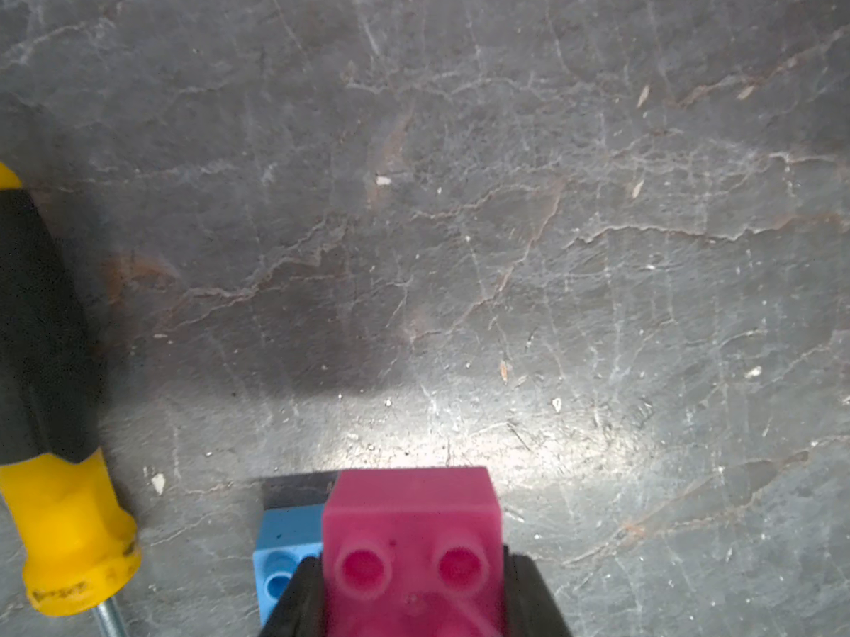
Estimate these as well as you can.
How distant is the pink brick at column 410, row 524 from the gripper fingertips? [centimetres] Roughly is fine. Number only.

2

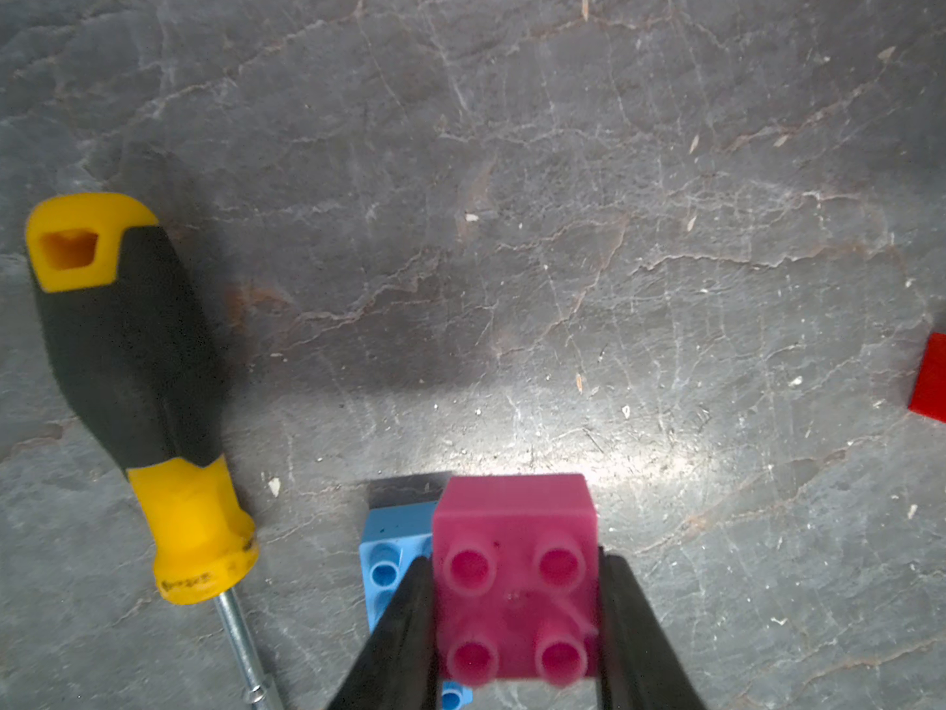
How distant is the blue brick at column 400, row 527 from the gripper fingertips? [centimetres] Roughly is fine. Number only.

6

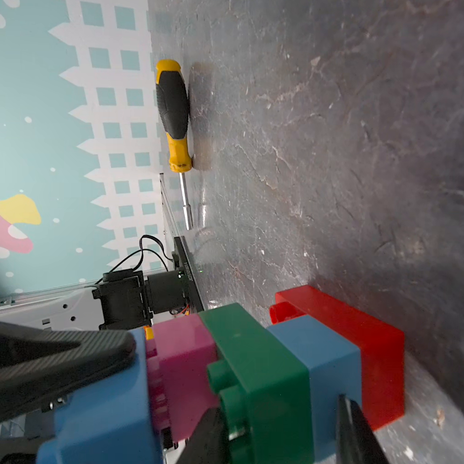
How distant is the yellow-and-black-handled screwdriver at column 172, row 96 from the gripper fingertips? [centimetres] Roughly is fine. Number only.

33

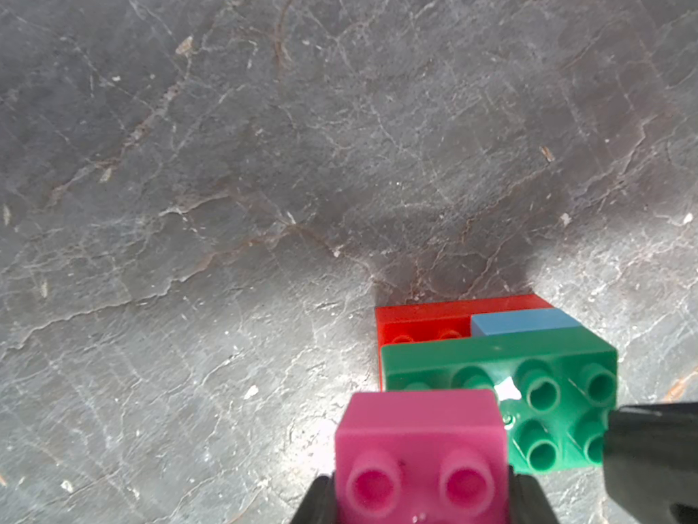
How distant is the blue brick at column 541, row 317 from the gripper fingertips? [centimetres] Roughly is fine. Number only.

7

